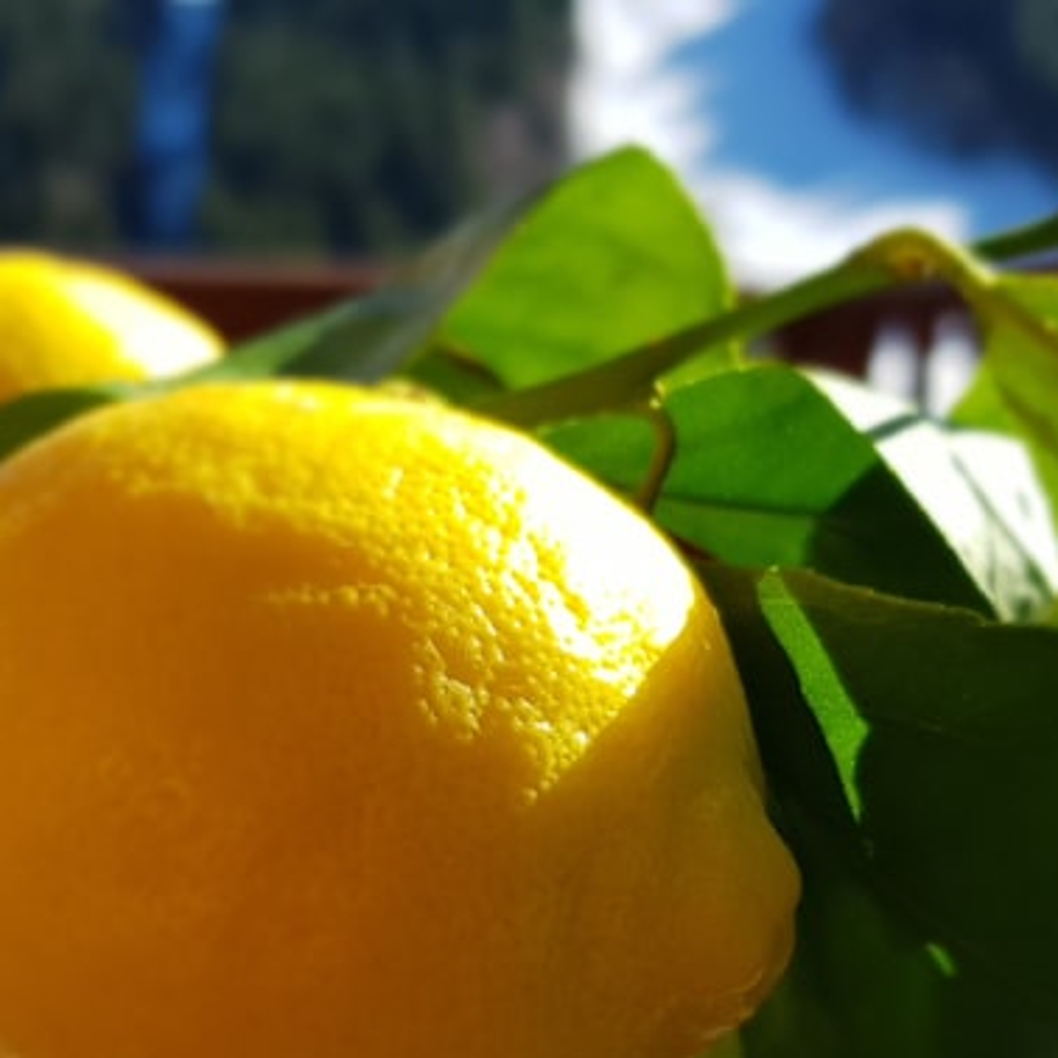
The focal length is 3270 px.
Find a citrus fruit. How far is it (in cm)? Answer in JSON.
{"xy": [303, 829], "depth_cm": 22.4}
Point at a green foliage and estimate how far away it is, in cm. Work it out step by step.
Pixel: (832, 488)
Edge pixels: (547, 426), (1051, 549)
Size in pixels = √((1051 − 547)² + (549 − 426)²) = 519 px
Real size ≈ 4.1 cm
Depth = focal length × real size ÷ size in pixels = 3270 × 4.1 ÷ 519 = 25.8 cm
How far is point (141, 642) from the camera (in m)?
0.23
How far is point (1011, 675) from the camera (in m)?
0.23
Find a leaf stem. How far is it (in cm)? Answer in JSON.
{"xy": [863, 281], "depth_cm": 28.3}
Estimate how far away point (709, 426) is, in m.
0.26
